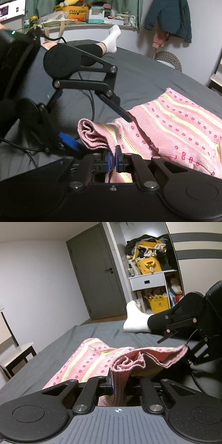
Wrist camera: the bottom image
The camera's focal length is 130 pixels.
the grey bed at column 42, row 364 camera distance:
21.0 in
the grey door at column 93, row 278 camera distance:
95.6 in
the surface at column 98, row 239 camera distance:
78.6 in
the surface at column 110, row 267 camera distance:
87.8 in
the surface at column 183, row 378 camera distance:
9.4 in
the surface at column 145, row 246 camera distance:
60.4 in
